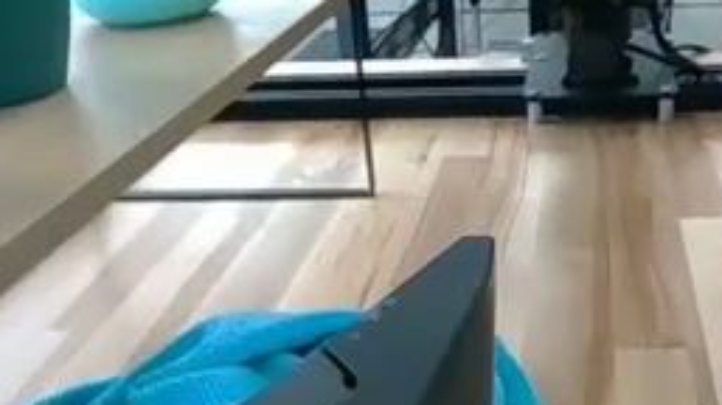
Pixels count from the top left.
From the viewpoint of this photo, point (467, 88) is 79.8cm away.
As for point (63, 372) and point (46, 277), the farther away is point (46, 277).
Going straight from point (518, 80) to point (46, 277) covers 41.8cm.
